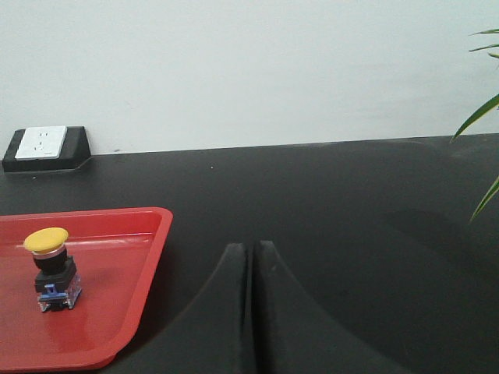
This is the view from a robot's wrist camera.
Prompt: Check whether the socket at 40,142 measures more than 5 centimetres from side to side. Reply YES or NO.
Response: YES

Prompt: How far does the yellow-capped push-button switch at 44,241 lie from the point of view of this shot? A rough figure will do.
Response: 37 centimetres

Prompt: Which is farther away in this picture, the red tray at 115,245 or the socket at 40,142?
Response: the socket

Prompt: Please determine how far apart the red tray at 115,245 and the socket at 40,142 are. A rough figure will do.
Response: 43 centimetres

